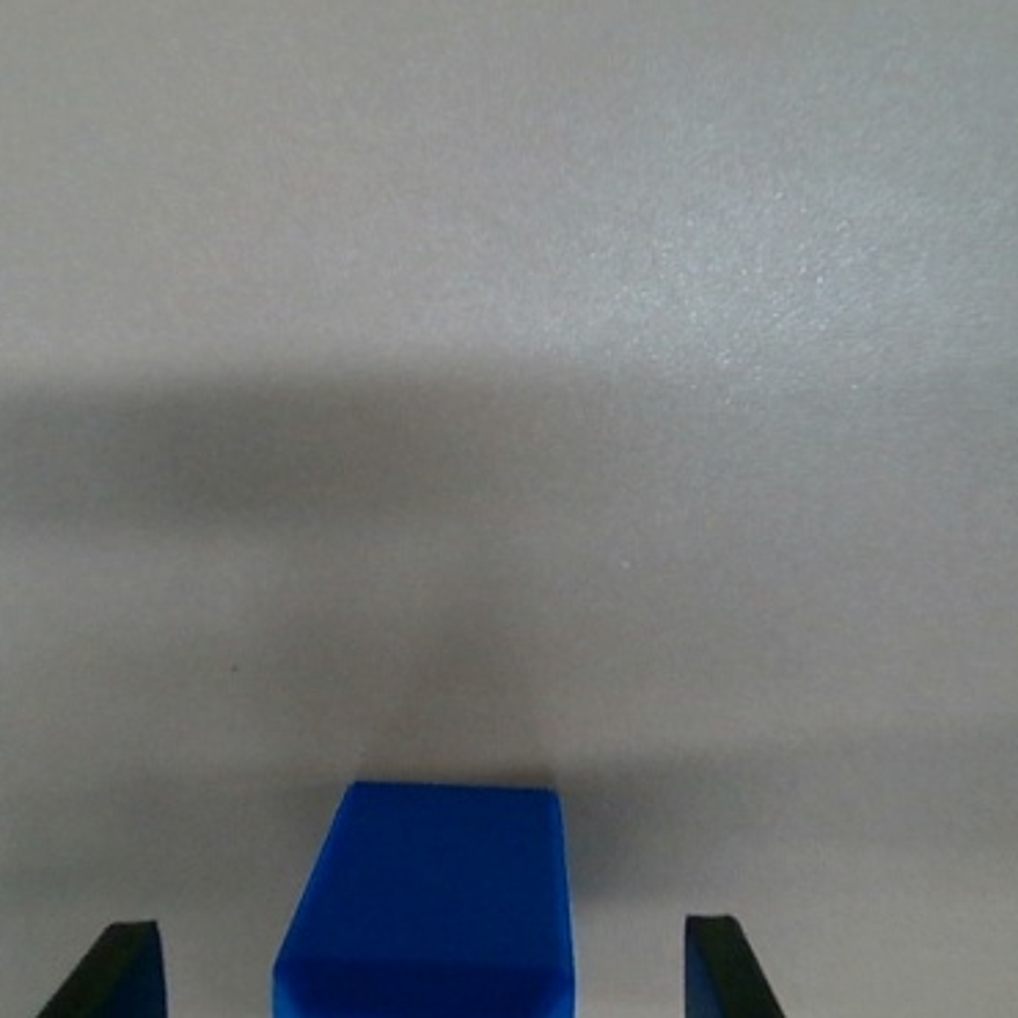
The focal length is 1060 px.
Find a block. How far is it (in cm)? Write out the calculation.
Location: (430, 1013)
Edges: (273, 1001), (573, 1001)
Size in pixels = 573 - 273 = 300 px
True size ≈ 4.4 cm
Depth = focal length · true size / size in pixels = 1060 · 4.4 / 300 = 15.5 cm
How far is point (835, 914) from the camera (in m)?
0.229
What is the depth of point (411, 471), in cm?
21.3
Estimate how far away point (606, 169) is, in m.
0.202
